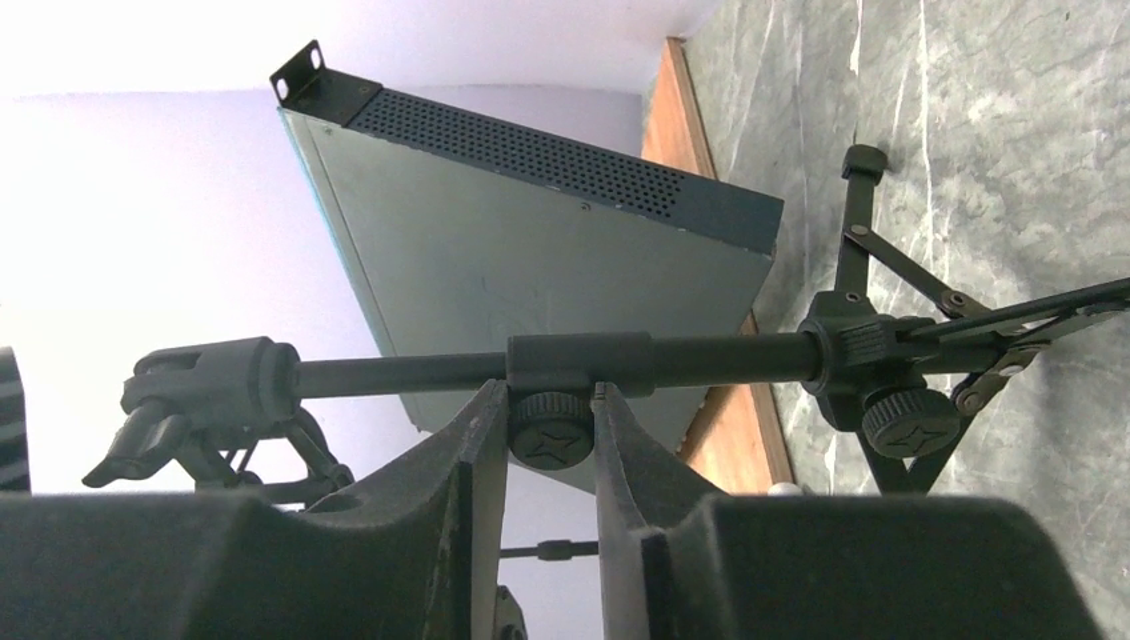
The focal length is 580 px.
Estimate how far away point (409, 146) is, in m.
0.314
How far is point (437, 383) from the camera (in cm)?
17.5
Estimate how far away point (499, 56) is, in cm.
64.0
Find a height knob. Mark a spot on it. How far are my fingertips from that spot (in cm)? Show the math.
Where the fingertips would meet: pixel (553, 390), depth ≈ 14.9 cm
Height knob: pixel (551, 434), depth ≈ 13.8 cm
Forward = object depth − fingertip depth = 13.8 − 14.9 = -1.1 cm
Right of the fingertips ≈ 0.0 cm
Down from the fingertips ≈ 0.9 cm
Total distance = √(forward² + right² + down²) = √((-1.1)² + 0.0² + 0.9²) = 1.4 cm
